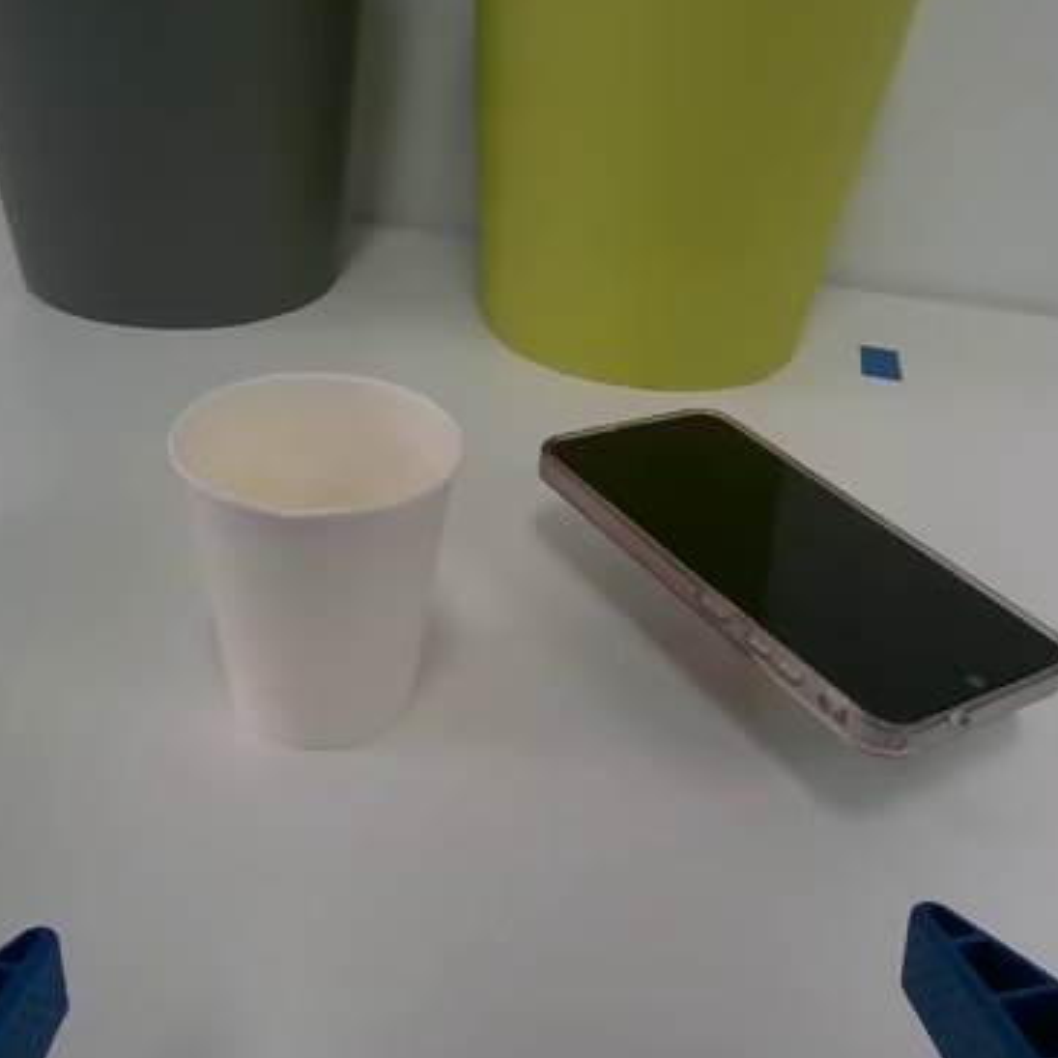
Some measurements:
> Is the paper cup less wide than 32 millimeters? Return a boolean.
false
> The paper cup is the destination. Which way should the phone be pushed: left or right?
left
